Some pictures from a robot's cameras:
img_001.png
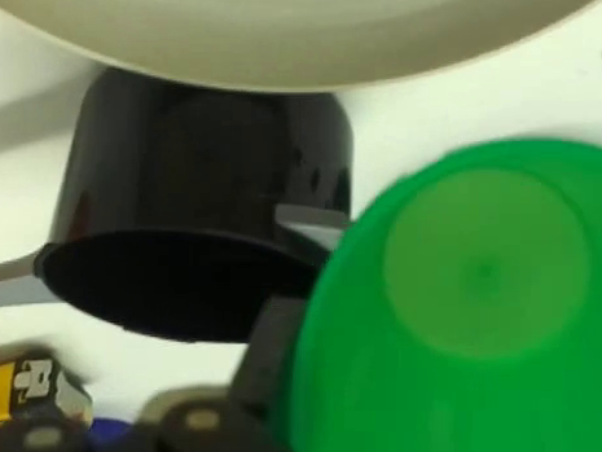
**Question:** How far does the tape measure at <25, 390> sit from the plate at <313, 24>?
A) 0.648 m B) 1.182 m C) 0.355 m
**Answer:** C

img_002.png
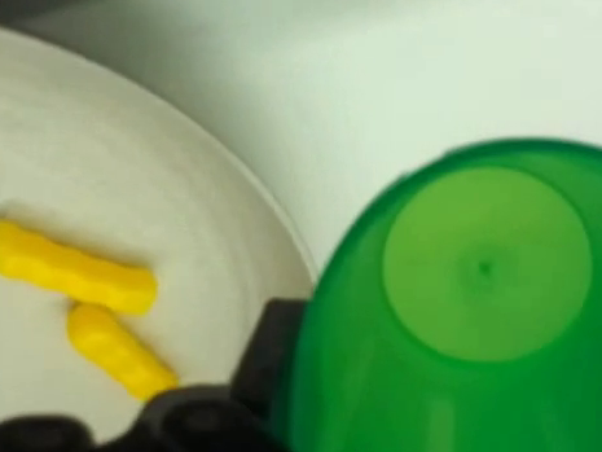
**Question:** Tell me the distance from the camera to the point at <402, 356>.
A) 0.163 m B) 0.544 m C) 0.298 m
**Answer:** A

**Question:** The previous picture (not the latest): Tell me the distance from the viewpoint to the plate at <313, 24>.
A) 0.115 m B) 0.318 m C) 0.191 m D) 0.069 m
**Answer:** B

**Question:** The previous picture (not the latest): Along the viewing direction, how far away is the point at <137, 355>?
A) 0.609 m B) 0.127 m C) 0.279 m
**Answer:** A

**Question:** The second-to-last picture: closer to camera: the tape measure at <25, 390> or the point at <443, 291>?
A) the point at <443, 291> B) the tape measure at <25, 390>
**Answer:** A

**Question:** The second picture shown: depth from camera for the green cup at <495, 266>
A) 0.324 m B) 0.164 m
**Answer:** B

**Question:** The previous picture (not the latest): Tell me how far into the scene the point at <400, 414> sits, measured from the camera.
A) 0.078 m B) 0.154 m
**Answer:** B

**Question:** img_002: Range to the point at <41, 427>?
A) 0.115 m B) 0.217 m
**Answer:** A

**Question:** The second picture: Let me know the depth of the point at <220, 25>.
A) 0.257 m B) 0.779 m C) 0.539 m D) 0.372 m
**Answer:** A

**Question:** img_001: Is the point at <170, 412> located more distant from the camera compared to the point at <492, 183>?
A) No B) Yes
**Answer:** A

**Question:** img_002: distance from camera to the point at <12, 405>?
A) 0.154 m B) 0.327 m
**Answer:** B

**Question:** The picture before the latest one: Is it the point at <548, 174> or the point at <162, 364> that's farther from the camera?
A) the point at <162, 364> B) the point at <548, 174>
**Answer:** A

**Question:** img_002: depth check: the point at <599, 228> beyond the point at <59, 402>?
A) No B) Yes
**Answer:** A

